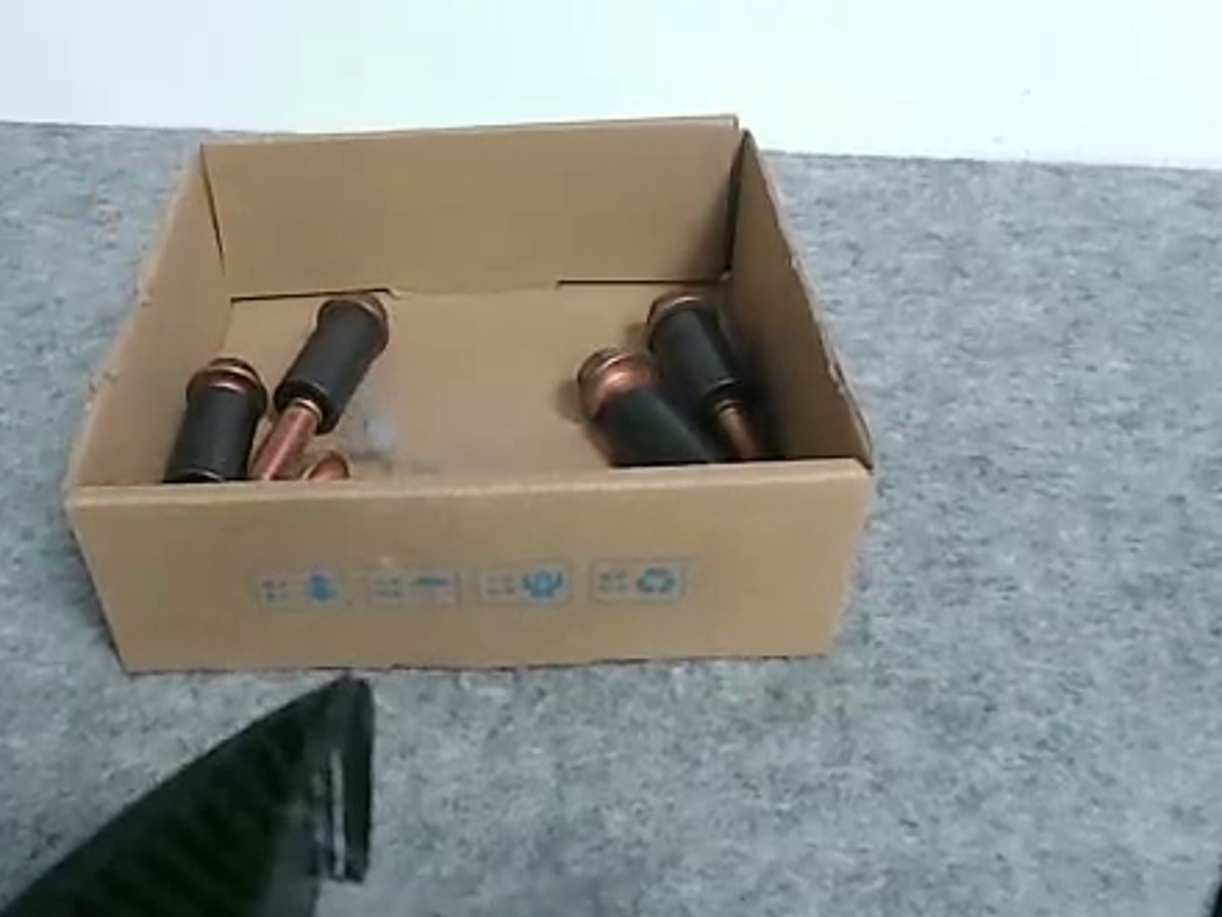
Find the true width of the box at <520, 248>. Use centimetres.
15.6
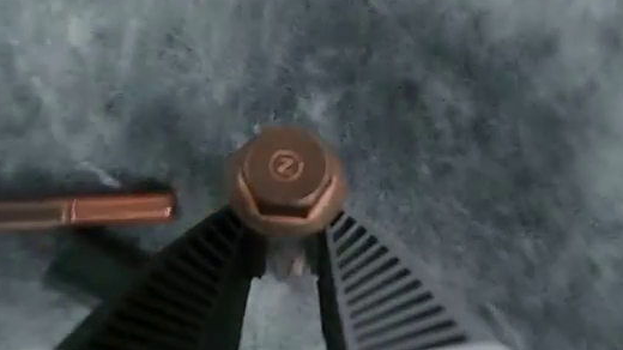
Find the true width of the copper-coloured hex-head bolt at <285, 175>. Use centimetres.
1.9
